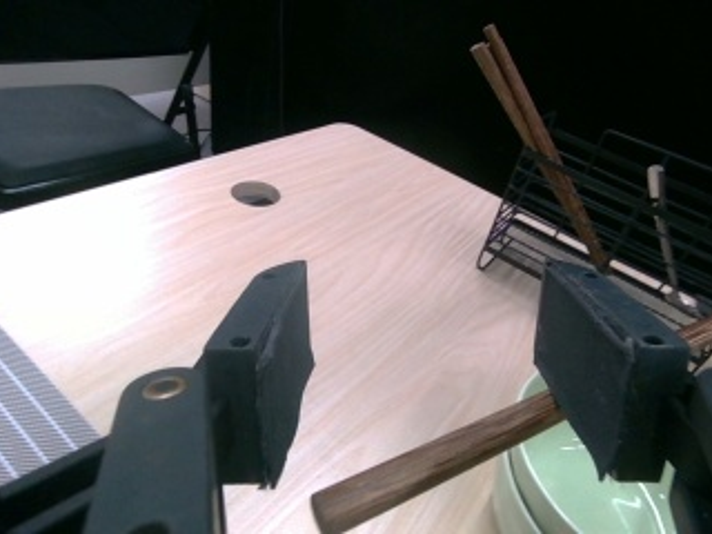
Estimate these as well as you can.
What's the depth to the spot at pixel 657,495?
10.5 inches

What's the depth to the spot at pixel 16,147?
34.9 inches

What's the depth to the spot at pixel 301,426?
11.7 inches

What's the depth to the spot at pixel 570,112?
42.8 inches

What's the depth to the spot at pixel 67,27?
30.7 inches

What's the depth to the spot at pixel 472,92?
47.8 inches

